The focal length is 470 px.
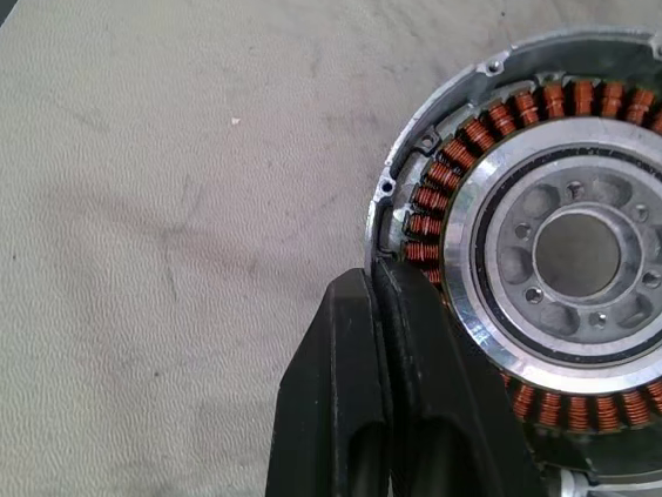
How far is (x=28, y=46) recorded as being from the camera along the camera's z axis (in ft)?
0.42

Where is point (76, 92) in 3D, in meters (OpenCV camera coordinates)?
(-0.071, -0.044, 0.128)

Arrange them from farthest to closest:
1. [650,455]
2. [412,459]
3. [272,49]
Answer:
[272,49], [650,455], [412,459]

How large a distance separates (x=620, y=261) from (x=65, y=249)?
13.5 centimetres

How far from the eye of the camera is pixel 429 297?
0.07 m

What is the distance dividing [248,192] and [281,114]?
0.03 m

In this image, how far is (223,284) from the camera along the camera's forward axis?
0.392ft

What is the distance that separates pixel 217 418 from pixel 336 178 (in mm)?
69

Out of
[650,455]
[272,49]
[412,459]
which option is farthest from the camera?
[272,49]

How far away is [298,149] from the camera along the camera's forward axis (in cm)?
12.8

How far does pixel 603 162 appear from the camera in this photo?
0.10 metres

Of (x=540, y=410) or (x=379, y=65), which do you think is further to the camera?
(x=379, y=65)

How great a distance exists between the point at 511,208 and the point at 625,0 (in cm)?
8.7

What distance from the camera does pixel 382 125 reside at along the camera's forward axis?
130mm

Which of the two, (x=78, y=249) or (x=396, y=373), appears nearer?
(x=396, y=373)

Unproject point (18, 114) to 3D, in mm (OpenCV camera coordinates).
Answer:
(-85, -36, 124)

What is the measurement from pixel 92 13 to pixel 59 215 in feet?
0.20

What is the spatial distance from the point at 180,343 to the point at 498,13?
131mm

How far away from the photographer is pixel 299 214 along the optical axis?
0.406 feet

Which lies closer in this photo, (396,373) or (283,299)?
(396,373)

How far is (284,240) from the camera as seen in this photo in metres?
0.12

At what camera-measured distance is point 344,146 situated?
0.13 meters

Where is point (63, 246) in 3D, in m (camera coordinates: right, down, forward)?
(-0.069, -0.001, 0.119)
